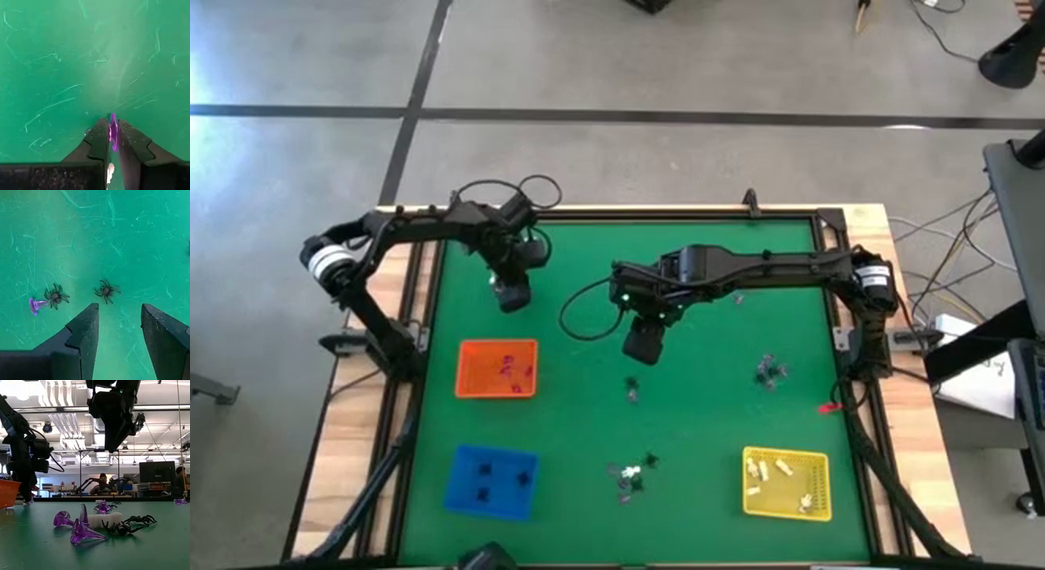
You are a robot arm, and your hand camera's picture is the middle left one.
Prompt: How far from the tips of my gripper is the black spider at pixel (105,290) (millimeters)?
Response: 133 millimeters

